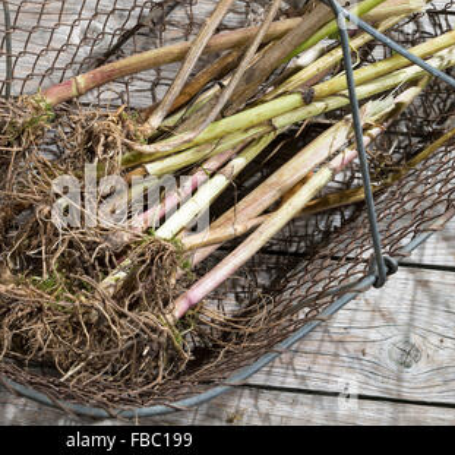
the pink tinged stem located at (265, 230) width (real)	1.2 cm
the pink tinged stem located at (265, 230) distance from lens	84.1 cm
